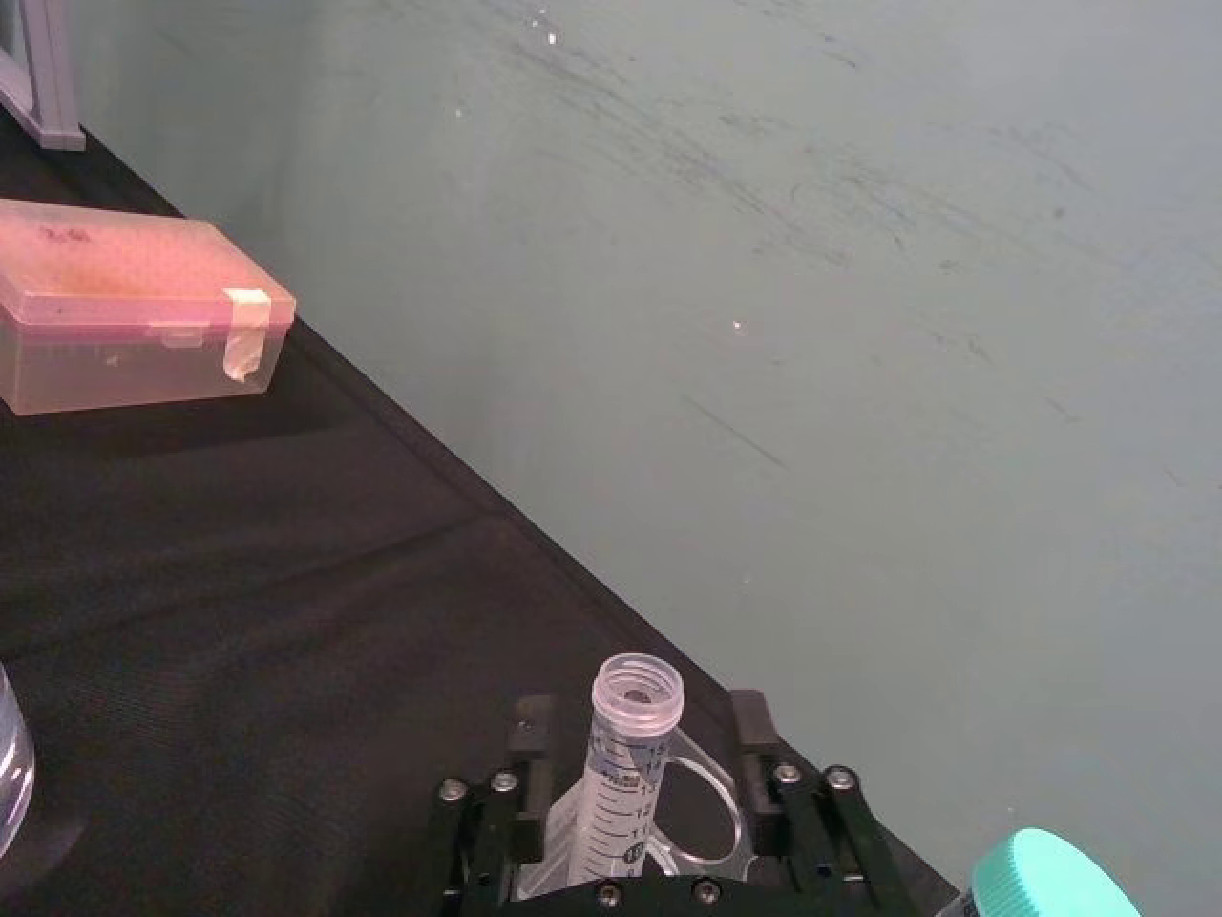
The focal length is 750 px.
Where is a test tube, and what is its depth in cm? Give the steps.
Location: (638, 688)
Endpoints: (585, 766), (661, 776)
Size in the image = sqrt((661 - 585)^2 + (776 - 766)^2) = 77 px
Actual size ≈ 1.5 cm
Distance from the camera = focal length * actual size / size in the image = 750 * 1.5 / 77 = 14.6 cm
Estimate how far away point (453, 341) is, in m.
0.853
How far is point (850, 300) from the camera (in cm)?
62.7
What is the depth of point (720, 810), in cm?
29.9
